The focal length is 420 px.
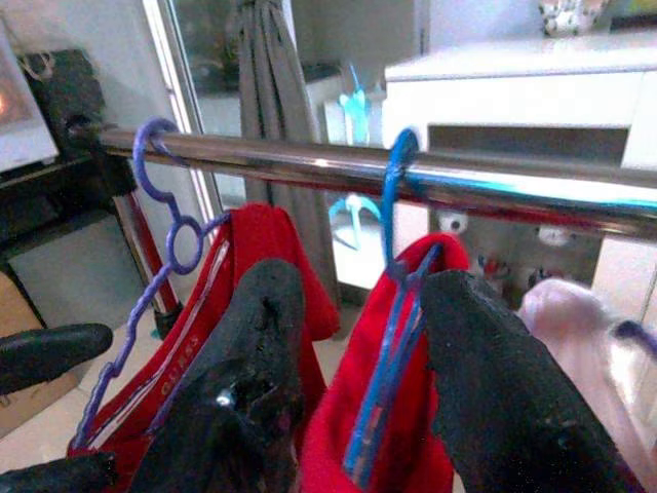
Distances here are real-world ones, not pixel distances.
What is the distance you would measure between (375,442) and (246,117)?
100.8 centimetres

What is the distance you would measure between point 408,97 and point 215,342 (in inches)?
22.37

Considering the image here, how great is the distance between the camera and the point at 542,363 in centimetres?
6.5

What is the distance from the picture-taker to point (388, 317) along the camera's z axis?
7.93 inches

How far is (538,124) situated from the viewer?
19.81 inches

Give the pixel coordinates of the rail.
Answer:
(309,165)

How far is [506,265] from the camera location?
0.776 meters

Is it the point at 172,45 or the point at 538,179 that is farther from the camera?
the point at 172,45

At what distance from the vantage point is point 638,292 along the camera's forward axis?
56.1cm

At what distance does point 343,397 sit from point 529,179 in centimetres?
11.0

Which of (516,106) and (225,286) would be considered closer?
(225,286)

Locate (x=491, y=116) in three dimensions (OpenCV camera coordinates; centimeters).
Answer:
(21.0, -15.9, 52.9)

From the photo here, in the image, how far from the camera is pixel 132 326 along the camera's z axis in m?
0.315

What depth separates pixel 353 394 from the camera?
0.171 metres

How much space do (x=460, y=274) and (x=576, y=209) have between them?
0.076 meters

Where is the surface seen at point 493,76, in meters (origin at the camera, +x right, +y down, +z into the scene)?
(0.204, -0.201, 0.506)

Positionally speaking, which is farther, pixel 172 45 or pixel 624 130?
pixel 172 45

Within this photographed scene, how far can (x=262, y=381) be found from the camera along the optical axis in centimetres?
6.5
